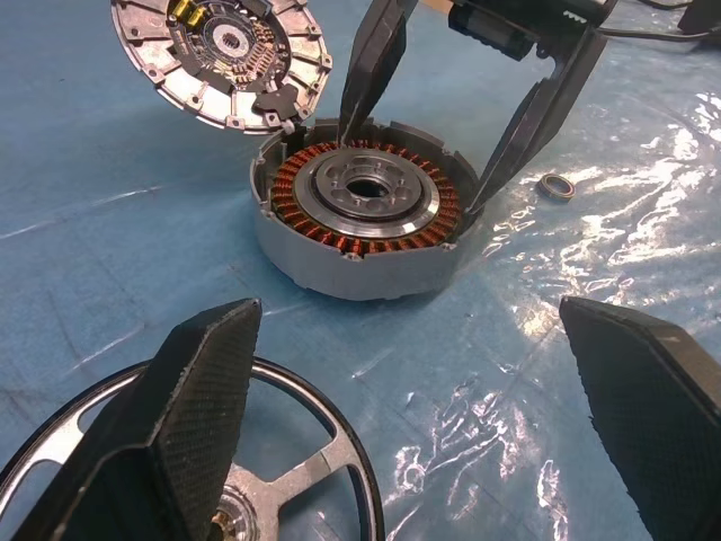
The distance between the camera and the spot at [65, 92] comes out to 0.243 metres.
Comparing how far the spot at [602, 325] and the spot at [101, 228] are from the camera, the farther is the spot at [101, 228].
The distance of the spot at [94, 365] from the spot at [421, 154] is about 0.153 metres.
